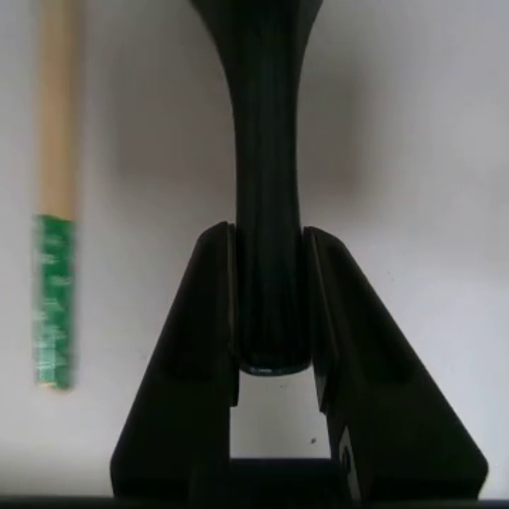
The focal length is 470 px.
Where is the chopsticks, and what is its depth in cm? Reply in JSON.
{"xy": [57, 212], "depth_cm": 19.9}
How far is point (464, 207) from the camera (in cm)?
18.5
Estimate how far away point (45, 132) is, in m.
0.190
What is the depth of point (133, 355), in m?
0.214
